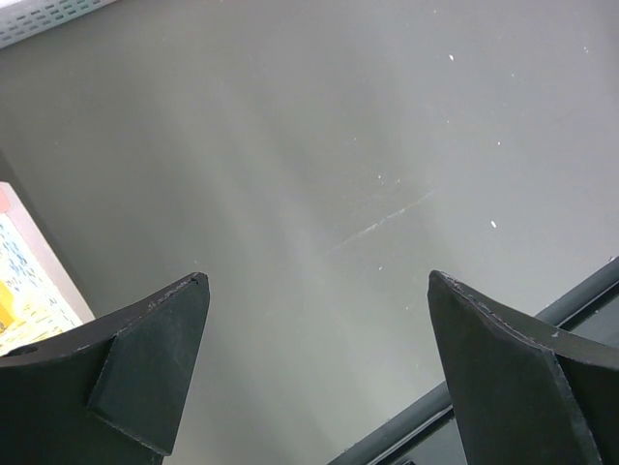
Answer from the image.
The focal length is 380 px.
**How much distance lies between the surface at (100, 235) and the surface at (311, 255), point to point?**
Approx. 0.192 m

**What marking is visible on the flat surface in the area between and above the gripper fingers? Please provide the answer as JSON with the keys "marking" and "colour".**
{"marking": "a thin scratch-like streak and scattered small specks", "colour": "whitish"}

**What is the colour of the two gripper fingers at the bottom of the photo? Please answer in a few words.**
Black or dark grey

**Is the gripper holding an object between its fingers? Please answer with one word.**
No

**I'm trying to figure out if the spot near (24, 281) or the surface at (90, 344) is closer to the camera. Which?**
The surface at (90, 344)

